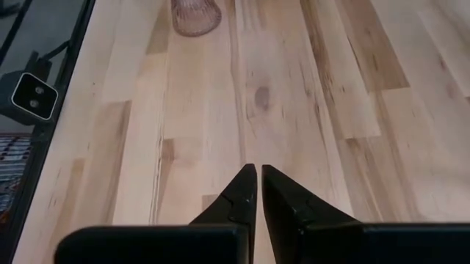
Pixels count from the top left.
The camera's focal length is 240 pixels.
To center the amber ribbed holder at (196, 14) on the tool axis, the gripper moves 2.8 in to the left and 3.7 in up.
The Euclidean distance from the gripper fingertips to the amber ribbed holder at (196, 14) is 11.3 in.
